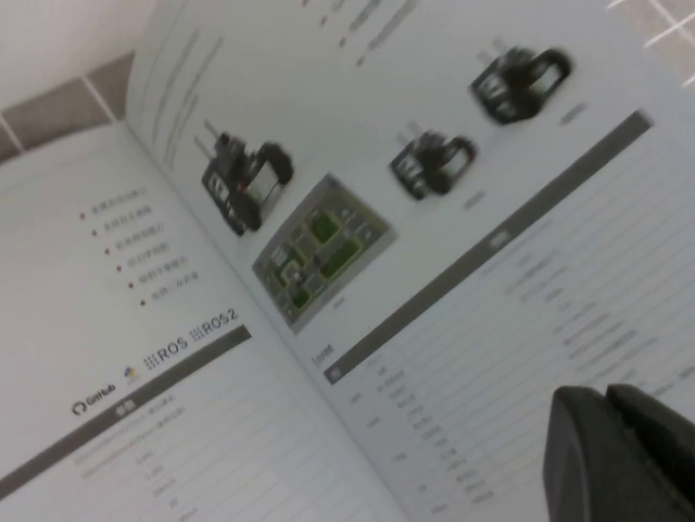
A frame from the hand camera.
[request] the point at [200, 243] vs the point at [101, 456], which is further away
[reply] My answer is the point at [200, 243].
[request] Depth of the point at [285, 487] from the viewer? Give it in millimeters.
[reply] The camera is 307 millimeters from the point at [285, 487].
[request] If I'm looking through this camera, how far away is the point at [255, 409]? Give it in millimeters.
[reply] Maybe 317 millimeters.
[request] How far away does the point at [342, 404] sit from the point where this was shot? Give it in millimeters.
[reply] Somewhere near 315 millimeters.
[request] Determine the distance from the point at [255, 409] to the point at [200, 243]. Give it in millimeters.
[reply] Somewhere around 91 millimeters.
[request] The point at [285, 487] is how far from the point at [219, 284]? Give it in millimeters.
[reply] Roughly 105 millimeters.
